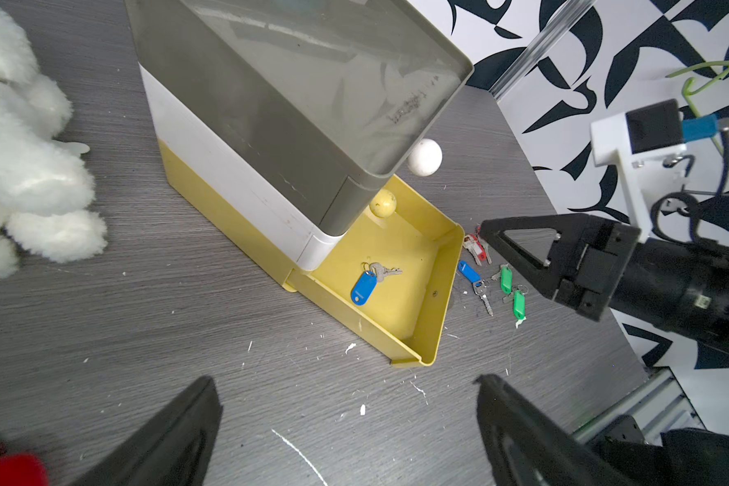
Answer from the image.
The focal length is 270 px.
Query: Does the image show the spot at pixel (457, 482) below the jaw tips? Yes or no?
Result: Yes
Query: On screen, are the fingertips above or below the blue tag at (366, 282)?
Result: Below
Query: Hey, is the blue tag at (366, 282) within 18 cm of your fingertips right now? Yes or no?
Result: No
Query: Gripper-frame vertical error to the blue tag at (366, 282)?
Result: 12.6 cm down
